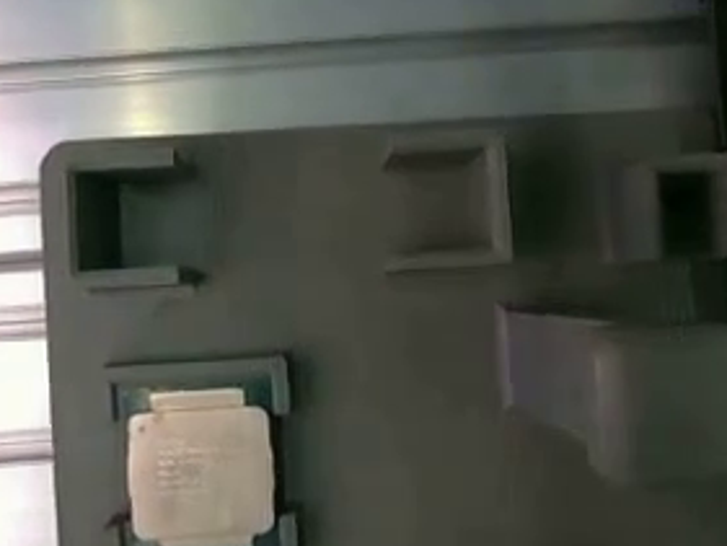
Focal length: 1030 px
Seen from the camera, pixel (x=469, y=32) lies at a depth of 332 millimeters.
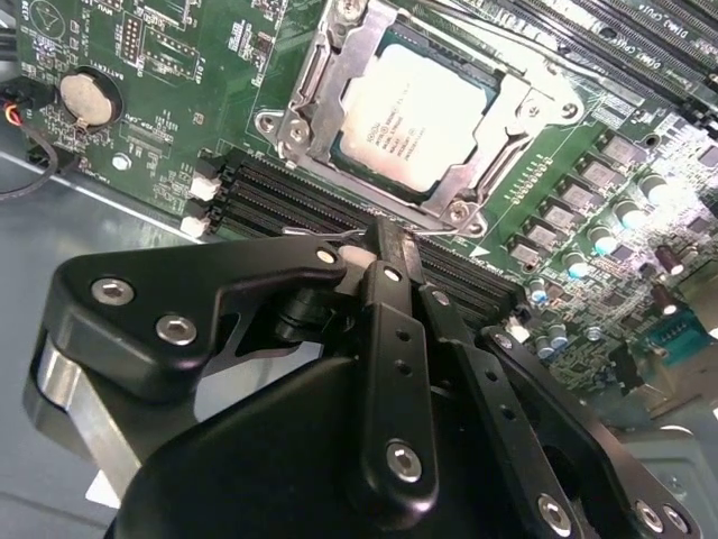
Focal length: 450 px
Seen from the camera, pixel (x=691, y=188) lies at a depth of 165 millimeters.
